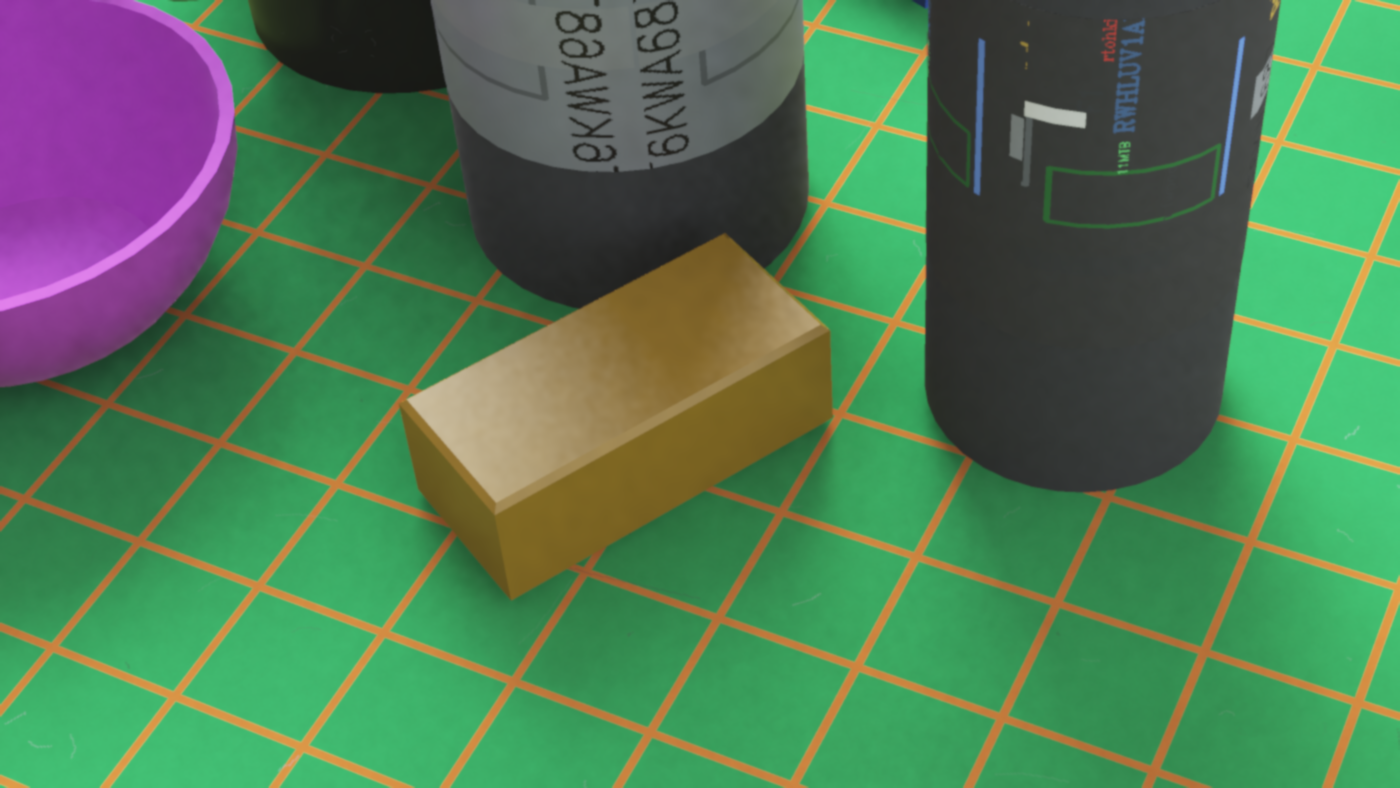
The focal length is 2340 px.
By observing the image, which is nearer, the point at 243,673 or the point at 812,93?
the point at 243,673

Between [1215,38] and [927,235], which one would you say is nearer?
[1215,38]

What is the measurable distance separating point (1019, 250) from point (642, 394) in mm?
78

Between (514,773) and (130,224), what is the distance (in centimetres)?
17.3

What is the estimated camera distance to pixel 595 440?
1.431 feet

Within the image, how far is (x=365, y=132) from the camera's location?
545 millimetres

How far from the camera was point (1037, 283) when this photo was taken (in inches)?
16.48

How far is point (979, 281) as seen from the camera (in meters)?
0.428

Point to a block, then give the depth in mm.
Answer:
(618,412), 441 mm

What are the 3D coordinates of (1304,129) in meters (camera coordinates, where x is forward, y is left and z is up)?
(0.525, -0.135, 0.059)

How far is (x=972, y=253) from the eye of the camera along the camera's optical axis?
1.393ft

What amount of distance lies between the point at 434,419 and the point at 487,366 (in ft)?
0.053

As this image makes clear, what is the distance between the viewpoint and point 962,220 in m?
0.422

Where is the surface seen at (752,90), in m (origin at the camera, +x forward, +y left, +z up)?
(0.469, -0.010, 0.061)

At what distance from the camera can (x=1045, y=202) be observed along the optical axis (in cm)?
40.4

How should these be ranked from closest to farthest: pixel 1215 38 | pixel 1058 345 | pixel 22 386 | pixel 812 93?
pixel 1215 38 < pixel 1058 345 < pixel 22 386 < pixel 812 93

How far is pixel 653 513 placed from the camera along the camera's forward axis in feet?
1.494

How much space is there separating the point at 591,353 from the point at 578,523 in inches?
1.32
